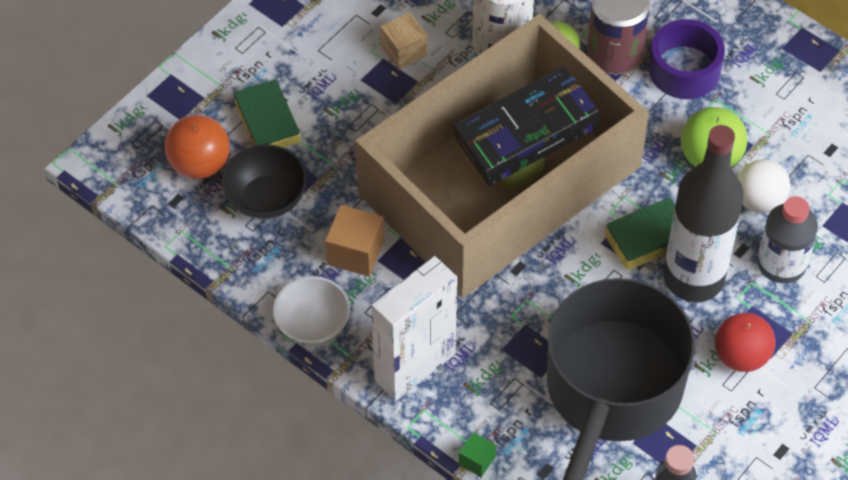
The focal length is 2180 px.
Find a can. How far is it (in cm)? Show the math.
Pixel: (617, 34)
Edge pixels: (588, 32), (644, 38)
Apparent size = sqrt((644 - 588)**2 + (38 - 32)**2) = 56 px
Real size ~ 7.2 cm
Depth = focal length * real size / apparent size = 2180 * 7.2 / 56 = 280.3 cm
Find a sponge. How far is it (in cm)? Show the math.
Pixel: (642, 234)
Edge pixels: (635, 211), (655, 257)
Apparent size = sqrt((655 - 635)**2 + (257 - 211)**2) = 50 px
Real size ~ 6.4 cm
Depth = focal length * real size / apparent size = 2180 * 6.4 / 50 = 279.0 cm
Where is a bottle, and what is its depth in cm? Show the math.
Pixel: (787, 241)
Edge pixels: (763, 233), (812, 245)
Apparent size = sqrt((812 - 763)**2 + (245 - 233)**2) = 50 px
Real size ~ 6.0 cm
Depth = focal length * real size / apparent size = 2180 * 6.0 / 50 = 261.6 cm
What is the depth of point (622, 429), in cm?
253.5
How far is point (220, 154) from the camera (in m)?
2.72
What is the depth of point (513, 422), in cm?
257.7
